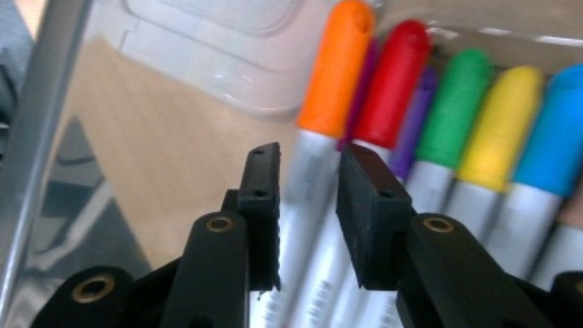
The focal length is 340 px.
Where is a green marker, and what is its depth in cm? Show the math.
Pixel: (469, 70)
Opposite edges: (425, 121), (467, 137)
Apparent span = √((467 - 425)² + (137 - 121)²) = 45 px
True span ≈ 1.6 cm
Distance from the camera = focal length · true span / apparent span = 340 · 1.6 / 45 = 12.1 cm
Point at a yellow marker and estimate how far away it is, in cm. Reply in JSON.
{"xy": [512, 101], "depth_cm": 12.3}
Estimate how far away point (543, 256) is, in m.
0.121
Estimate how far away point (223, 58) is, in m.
0.181
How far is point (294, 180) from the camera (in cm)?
12.9
